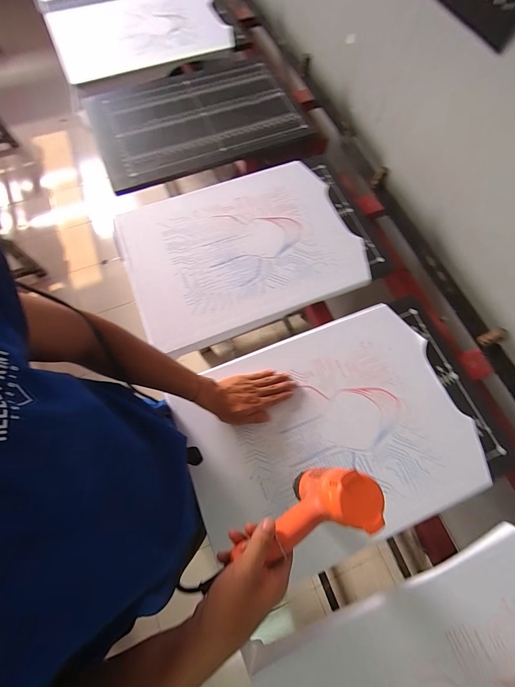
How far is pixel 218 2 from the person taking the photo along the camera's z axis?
127.0 cm

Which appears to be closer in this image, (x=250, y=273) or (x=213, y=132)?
(x=250, y=273)

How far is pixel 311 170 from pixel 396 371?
0.60m

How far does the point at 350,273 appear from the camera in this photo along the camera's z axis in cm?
70.7

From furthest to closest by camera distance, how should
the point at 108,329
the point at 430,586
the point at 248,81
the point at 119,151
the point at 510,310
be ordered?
1. the point at 248,81
2. the point at 119,151
3. the point at 510,310
4. the point at 430,586
5. the point at 108,329

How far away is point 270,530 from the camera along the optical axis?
328 mm

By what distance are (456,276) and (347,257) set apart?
13.75 inches

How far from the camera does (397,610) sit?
49.1 centimetres

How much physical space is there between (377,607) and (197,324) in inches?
24.02

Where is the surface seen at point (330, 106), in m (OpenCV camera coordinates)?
(0.245, -0.790, 0.989)

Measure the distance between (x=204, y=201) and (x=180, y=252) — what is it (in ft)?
0.56

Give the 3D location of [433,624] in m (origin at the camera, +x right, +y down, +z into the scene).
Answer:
(0.285, 0.456, 0.482)

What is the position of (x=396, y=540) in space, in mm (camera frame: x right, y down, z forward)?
(590, 838, 1264)

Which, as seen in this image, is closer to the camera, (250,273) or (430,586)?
(430,586)

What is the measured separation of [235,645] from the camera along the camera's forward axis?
0.911ft

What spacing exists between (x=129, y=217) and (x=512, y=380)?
98.9 centimetres

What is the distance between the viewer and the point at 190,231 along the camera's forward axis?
751 millimetres

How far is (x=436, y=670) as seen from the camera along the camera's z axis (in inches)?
18.41

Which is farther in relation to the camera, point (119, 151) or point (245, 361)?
point (119, 151)

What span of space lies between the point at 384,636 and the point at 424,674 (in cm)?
7.1

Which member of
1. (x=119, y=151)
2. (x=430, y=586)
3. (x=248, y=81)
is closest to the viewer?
(x=430, y=586)

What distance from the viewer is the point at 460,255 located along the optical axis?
79.3cm

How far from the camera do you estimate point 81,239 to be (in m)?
1.91
